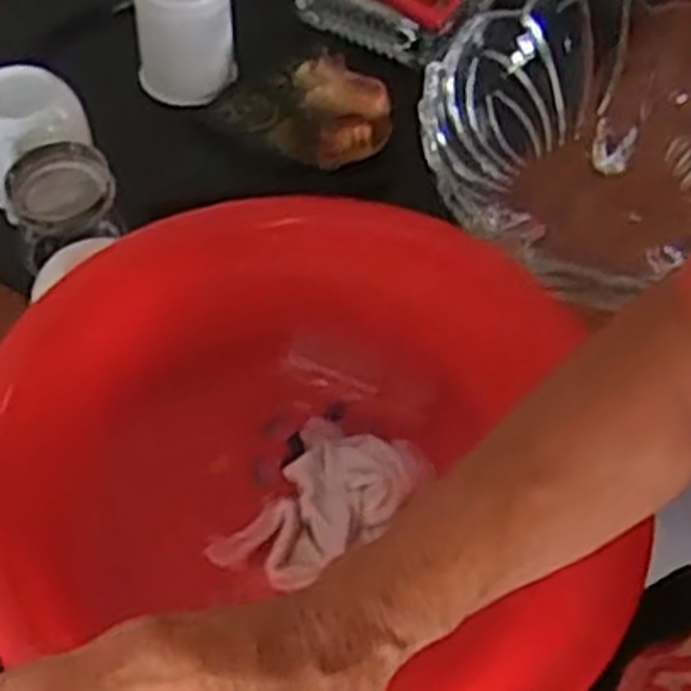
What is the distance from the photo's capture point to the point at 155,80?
74.8 centimetres

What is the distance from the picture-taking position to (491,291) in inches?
21.75

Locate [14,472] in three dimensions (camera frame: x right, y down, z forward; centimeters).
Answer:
(-16.3, 6.3, 51.1)

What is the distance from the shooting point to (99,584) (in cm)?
52.8

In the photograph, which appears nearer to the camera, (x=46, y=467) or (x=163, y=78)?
(x=46, y=467)

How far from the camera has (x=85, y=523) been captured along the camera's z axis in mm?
529

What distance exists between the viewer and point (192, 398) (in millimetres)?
550

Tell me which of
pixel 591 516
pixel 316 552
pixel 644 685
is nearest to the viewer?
pixel 591 516

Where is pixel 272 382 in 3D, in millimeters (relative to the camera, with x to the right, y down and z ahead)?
(-39, 20, 561)

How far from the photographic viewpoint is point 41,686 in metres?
0.289

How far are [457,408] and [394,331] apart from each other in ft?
0.171

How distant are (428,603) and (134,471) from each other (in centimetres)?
25.4

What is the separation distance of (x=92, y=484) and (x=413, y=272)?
199 millimetres

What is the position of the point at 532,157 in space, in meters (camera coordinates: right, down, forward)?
(0.124, -0.125, 0.710)

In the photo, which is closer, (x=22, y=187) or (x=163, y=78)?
(x=22, y=187)

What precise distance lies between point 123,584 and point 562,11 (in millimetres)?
426

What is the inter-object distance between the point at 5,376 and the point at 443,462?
0.738 feet

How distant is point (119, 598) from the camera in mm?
531

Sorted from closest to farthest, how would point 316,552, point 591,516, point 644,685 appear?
point 591,516
point 644,685
point 316,552

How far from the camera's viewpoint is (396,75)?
30.51 inches

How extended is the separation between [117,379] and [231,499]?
0.089 metres

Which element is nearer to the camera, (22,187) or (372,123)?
(22,187)

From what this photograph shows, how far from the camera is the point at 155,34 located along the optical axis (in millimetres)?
718
